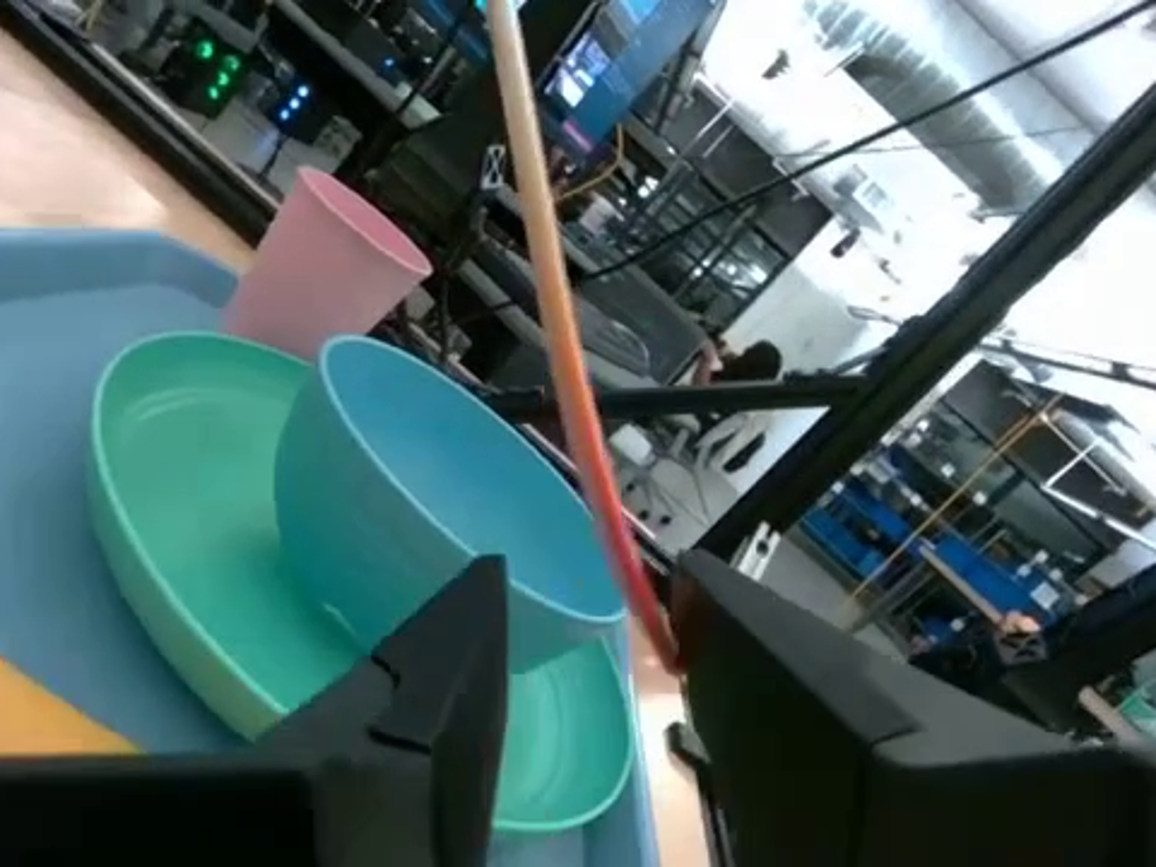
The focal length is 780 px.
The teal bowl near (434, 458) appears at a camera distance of 363 millimetres.
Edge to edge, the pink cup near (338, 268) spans 69 millimetres.
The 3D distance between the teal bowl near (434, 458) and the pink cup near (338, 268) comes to 105 millimetres.
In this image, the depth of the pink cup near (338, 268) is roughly 379 millimetres.
